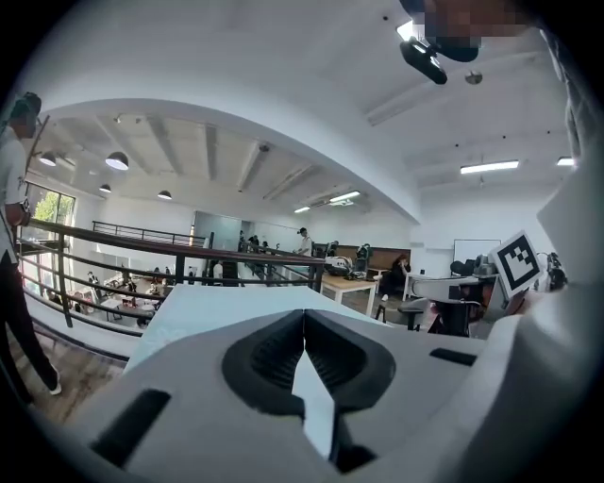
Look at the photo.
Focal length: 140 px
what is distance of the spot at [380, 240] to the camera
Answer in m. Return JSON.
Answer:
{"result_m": 4.581}
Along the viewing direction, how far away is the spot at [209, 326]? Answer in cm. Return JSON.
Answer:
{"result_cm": 44.2}
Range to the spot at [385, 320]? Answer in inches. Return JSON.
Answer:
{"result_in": 44.5}
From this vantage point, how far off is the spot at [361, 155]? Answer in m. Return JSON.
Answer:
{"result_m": 1.855}
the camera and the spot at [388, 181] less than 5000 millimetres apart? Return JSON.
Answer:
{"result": true}
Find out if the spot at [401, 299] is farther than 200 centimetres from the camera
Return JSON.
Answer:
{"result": true}
